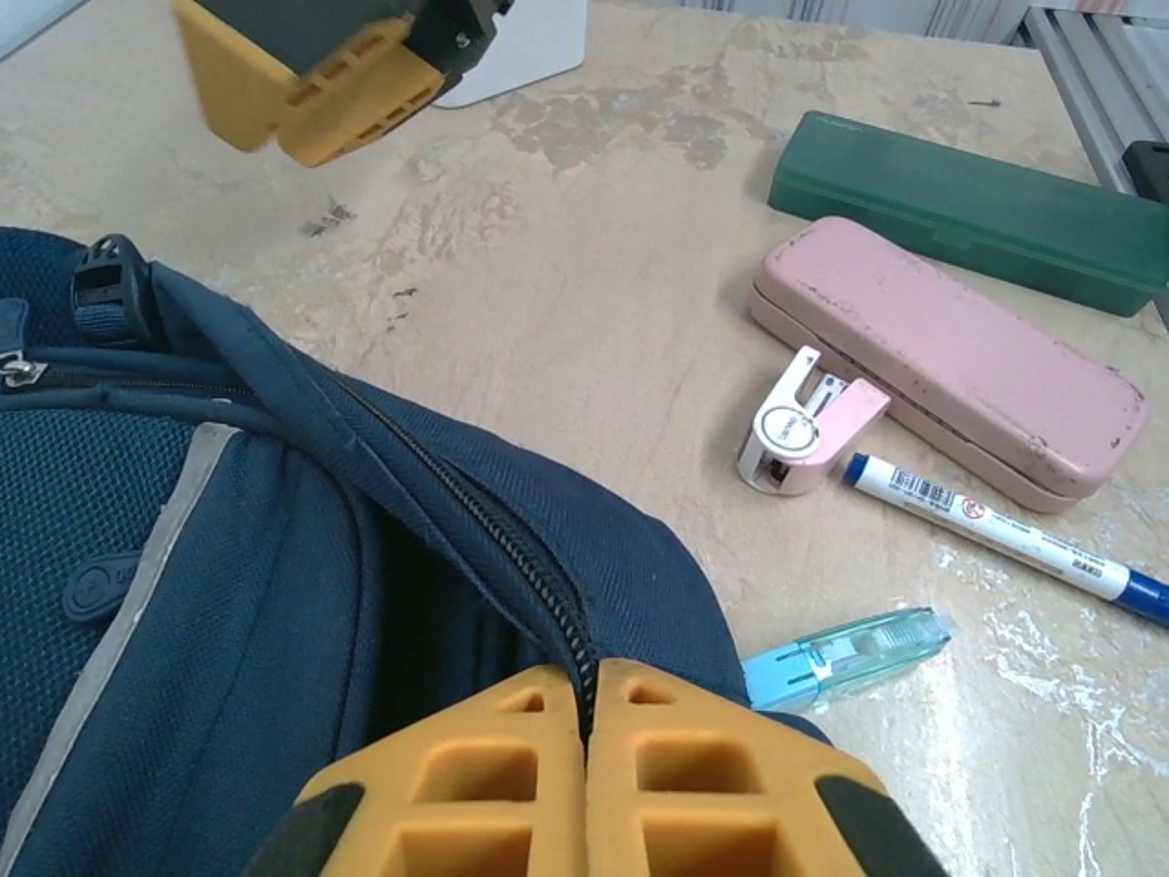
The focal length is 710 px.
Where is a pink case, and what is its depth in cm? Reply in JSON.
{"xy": [950, 359], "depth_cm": 29.3}
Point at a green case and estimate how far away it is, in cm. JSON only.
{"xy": [968, 183], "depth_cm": 38.2}
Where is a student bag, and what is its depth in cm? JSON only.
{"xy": [220, 549], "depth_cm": 16.0}
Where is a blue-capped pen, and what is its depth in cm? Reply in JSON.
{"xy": [996, 530], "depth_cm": 26.3}
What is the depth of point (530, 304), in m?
0.345
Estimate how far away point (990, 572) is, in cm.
26.6
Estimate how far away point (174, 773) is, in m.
0.142
